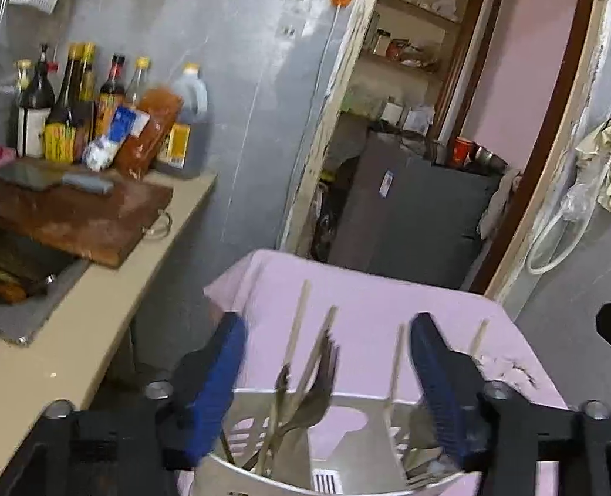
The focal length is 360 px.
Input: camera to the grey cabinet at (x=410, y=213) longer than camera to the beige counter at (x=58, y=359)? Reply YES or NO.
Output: YES.
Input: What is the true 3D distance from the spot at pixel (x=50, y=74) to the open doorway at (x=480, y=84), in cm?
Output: 196.8 cm.
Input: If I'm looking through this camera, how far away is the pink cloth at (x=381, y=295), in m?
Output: 0.575 m.
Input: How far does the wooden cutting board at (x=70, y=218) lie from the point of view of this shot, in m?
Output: 0.450 m.
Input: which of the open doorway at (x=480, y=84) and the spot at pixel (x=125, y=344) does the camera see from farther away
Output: The open doorway at (x=480, y=84).
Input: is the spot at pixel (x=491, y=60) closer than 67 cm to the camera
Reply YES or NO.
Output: NO.
